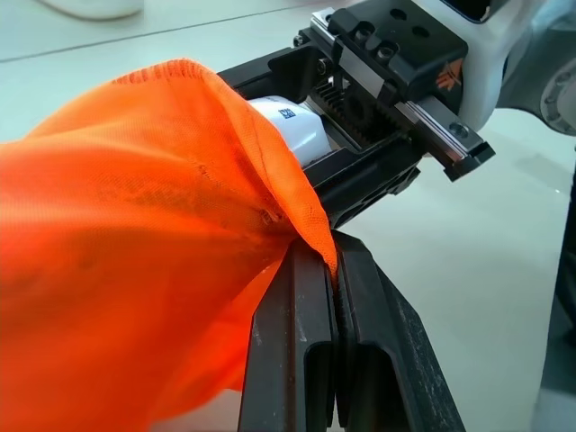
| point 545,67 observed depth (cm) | 15 |
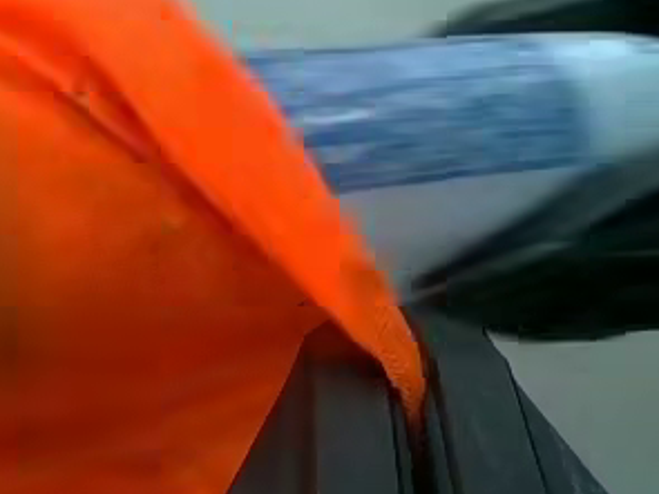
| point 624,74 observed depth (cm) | 13 |
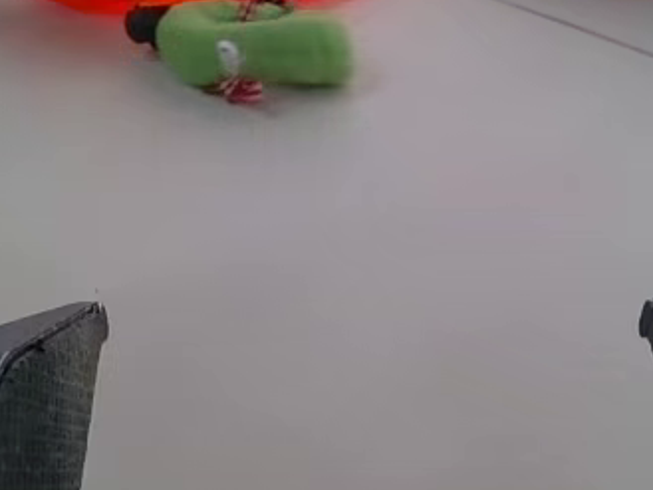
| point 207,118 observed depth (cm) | 29 |
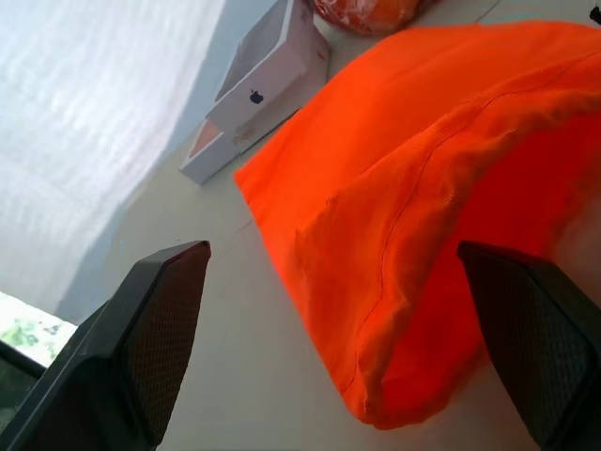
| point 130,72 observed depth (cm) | 75 |
